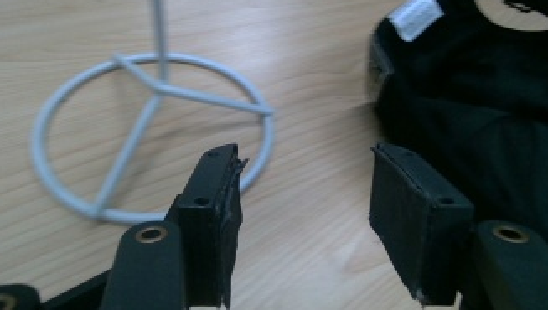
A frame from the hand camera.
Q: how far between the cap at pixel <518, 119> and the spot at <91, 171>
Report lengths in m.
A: About 0.262 meters apart.
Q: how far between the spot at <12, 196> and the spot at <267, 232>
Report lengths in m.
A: About 0.129 meters apart.
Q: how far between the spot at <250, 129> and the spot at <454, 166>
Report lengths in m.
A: About 0.117 meters apart.
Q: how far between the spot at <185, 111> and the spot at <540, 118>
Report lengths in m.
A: About 0.231 meters apart.
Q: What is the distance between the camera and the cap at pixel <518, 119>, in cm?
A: Close to 23.5 centimeters.
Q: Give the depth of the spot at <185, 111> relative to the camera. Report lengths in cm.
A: Estimated at 23.0 centimeters.
